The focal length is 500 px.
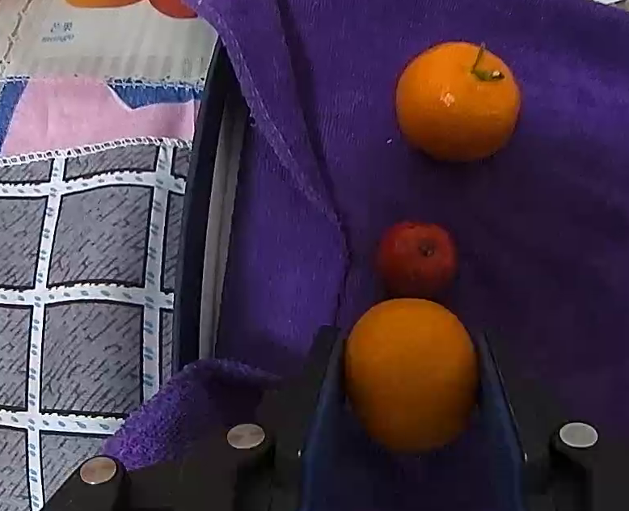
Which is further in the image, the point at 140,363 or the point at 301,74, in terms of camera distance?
the point at 301,74

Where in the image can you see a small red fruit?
(416, 259)

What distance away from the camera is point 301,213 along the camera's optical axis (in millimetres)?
156

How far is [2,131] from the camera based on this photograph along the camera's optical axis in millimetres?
163

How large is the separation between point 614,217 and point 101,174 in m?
0.19

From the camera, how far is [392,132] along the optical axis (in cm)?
17.5

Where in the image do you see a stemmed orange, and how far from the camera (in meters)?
[457, 101], 0.146 meters

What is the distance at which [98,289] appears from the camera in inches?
5.66

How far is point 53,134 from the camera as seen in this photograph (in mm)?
165

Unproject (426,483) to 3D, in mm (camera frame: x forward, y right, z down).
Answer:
(133, 30, 67)

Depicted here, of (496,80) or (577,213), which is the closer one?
(496,80)

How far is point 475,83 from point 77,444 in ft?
0.54

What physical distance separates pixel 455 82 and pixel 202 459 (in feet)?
0.42

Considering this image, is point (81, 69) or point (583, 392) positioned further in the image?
point (81, 69)

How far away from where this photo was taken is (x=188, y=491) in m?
0.07

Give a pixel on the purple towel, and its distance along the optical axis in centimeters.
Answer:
[621, 221], 17.3 centimeters

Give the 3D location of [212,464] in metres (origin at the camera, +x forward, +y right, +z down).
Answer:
(0.075, -0.018, 0.034)

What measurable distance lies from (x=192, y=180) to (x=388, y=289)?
0.07 meters

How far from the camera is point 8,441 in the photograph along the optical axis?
0.13m

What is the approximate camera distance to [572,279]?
0.16m
